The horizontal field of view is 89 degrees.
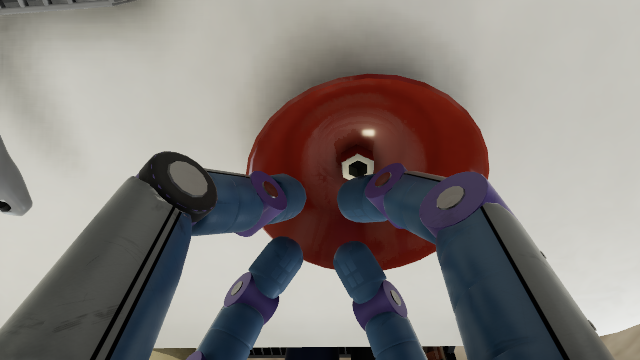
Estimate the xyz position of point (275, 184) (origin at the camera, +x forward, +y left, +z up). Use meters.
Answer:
(0.138, 0.019, -0.002)

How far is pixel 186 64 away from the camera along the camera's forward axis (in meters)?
0.224

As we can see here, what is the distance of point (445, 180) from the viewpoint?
0.335 feet

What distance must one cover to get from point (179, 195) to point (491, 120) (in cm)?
22.9

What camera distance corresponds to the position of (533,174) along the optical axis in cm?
26.6

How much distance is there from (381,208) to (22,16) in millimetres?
257

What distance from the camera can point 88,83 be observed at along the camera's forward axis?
0.234 metres

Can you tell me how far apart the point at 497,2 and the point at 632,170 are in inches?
7.24

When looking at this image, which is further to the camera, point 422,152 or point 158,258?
point 422,152

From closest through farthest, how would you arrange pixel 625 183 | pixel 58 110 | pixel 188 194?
1. pixel 188 194
2. pixel 58 110
3. pixel 625 183

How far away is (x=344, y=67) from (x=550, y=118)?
0.508 feet

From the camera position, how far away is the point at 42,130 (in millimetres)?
256

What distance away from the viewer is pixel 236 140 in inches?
10.09

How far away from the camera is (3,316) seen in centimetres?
40.4

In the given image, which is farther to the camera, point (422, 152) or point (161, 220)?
point (422, 152)

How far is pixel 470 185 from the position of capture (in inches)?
3.62

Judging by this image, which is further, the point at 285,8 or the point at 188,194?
the point at 285,8

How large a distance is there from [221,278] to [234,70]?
22.5 centimetres

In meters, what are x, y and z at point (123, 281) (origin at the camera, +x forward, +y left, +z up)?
(0.060, 0.036, -0.019)

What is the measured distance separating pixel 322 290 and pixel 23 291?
0.341 meters

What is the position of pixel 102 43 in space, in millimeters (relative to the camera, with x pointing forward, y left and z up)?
(218, 145, 91)

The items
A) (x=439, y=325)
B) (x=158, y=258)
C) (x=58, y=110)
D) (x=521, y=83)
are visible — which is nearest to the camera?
(x=158, y=258)

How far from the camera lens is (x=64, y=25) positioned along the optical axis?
21.3cm
